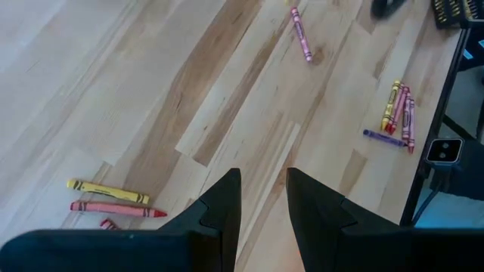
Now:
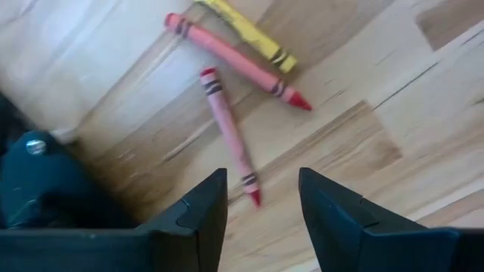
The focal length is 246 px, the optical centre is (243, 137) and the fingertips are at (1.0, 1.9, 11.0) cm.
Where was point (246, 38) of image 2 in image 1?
[119, 197]
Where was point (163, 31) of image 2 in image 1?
[70, 211]
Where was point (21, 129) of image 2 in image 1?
out of view
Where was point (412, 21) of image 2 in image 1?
[191, 159]
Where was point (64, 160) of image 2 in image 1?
out of view
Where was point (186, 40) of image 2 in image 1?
[85, 211]
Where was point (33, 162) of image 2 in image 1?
out of view
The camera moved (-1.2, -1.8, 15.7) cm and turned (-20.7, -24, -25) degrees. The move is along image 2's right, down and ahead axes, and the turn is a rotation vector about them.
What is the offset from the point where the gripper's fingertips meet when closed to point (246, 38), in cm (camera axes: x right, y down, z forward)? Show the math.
In image 1: (119, 197)
Lens distortion: small
Corrected for the turn = (119, 197) rotated by (20.7, 24, 25) degrees = (235, 76)
Disparity in y = 76 − 38 = 38 px
Pixels from centre = 76 − 137 = -61 px
Depth = (focal length × move down − pixels from centre × move ahead) ÷ disparity = (246 × (-1.8) − (-61) × 15.7) ÷ 38 = (-442.8 − (-957.7)) ÷ 38 = 514.9 ÷ 38 = 13.5 cm
Right of the camera = (x − centre x) × depth ÷ focal length = (246 − 243) × 13.5 ÷ 246 = 0.2 cm
Down from the camera = (y − centre y) × depth ÷ focal length = (38 − 137) × 13.5 ÷ 246 = -5.4 cm
From the fingertips = (right, down, depth) − fingertips = (0.2, -5.4, 13.5) − (1.0, 1.9, 11.0) = (-0.8, -7.3, 2.5) cm
Between the fingers? no
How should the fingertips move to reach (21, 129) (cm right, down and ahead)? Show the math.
In image 1: out of view, so can't triangulate
Depth ≈ 16.1 cm
Right of the camera ≈ -14.8 cm
Down from the camera ≈ -0.6 cm
From the fingertips = (right, down, depth) − fingertips = (-14.8, -0.6, 16.1) − (1.0, 1.9, 11.0) = (-15.8, -2.5, 5.1) cm
Between the fingers? no
